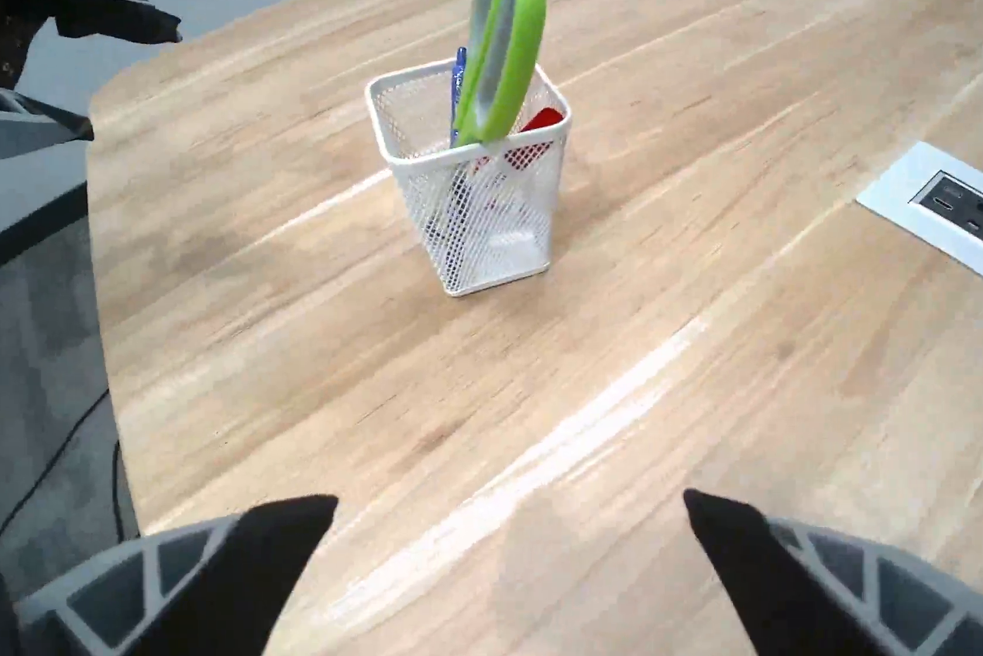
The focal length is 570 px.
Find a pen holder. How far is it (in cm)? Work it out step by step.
Position in the image: (481, 203)
Edges: (400, 191), (565, 144)
Span in pixels = sqrt((565 - 400)^2 + (191 - 144)^2) = 172 px
Physical span: about 8.4 cm
Distance from the camera = focal length * physical span / span in pixels = 570 * 8.4 / 172 = 27.8 cm
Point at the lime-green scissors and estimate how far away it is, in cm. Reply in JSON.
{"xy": [507, 21], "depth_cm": 20.8}
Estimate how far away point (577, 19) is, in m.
0.602
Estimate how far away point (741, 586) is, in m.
0.091
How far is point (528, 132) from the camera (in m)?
0.266
